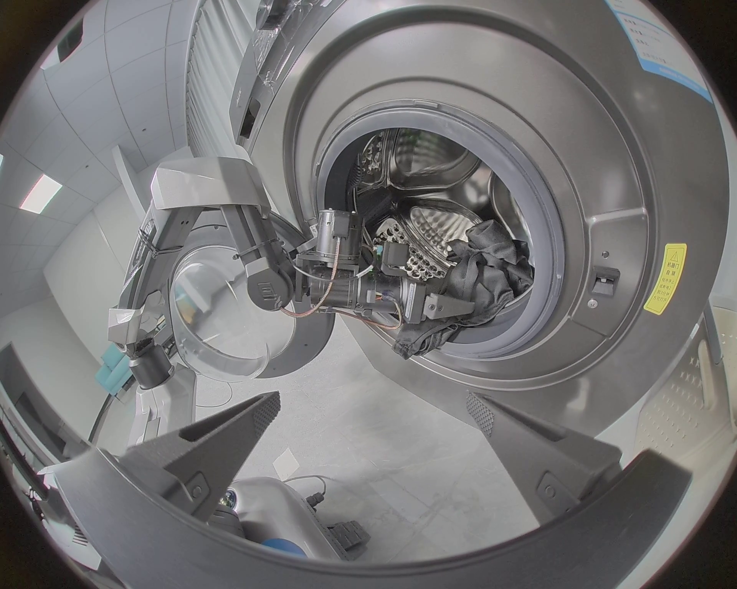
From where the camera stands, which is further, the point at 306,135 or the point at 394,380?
the point at 394,380

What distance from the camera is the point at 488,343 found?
0.221 metres

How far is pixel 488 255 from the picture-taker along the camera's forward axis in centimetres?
30.2

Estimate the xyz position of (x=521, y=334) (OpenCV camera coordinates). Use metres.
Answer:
(0.157, 0.042, 0.173)

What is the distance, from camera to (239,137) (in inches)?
10.84

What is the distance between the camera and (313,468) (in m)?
0.460

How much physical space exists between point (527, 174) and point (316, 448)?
747mm

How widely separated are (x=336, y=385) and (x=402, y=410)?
0.275 metres

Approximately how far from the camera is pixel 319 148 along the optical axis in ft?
0.675

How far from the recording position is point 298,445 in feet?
1.772

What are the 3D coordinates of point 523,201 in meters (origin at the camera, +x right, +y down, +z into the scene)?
(0.104, -0.062, 0.106)

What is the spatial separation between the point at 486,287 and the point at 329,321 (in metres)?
0.311

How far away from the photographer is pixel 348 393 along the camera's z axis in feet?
2.138

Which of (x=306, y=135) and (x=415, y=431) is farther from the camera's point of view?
(x=415, y=431)

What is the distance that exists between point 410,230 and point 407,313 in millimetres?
389

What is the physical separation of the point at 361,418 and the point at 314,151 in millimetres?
662

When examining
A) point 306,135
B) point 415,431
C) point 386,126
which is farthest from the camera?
point 415,431

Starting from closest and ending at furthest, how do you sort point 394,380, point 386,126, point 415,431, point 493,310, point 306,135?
point 386,126 → point 306,135 → point 493,310 → point 415,431 → point 394,380

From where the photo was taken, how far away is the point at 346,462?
0.453 m

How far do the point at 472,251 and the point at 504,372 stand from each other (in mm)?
201

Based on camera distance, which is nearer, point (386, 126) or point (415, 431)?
point (386, 126)

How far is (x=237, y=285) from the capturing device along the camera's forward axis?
343 millimetres

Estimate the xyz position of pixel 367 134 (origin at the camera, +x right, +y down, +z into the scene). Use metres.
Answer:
(-0.001, -0.144, 0.151)
